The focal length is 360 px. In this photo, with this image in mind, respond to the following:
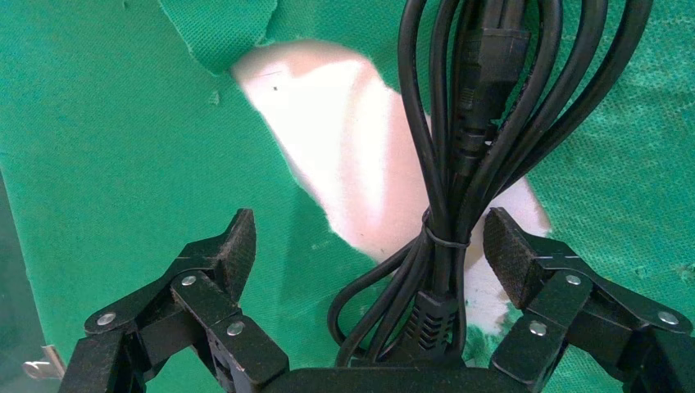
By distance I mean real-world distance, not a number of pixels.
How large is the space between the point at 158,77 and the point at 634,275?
26.1 centimetres

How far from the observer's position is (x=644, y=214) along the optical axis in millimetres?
147

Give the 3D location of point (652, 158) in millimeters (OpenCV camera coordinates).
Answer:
(120, -17, 139)

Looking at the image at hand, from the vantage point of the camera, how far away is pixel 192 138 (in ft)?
0.691

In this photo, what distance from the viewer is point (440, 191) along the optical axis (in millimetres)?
132

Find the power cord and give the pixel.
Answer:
[459, 164]

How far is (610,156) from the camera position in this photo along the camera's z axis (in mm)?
144

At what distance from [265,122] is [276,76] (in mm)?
25

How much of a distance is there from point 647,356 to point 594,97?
0.079 metres

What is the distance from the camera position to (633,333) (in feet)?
0.307

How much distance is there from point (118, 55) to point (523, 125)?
0.720ft

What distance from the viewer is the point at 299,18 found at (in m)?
0.161

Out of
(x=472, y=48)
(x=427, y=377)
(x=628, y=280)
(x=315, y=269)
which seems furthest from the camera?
(x=315, y=269)

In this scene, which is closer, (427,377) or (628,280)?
(427,377)

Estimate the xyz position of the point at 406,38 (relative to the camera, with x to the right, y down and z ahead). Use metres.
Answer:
(0.020, -0.056, 0.122)

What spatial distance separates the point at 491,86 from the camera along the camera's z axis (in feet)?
0.379

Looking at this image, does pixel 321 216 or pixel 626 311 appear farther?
pixel 321 216

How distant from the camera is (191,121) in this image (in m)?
0.206
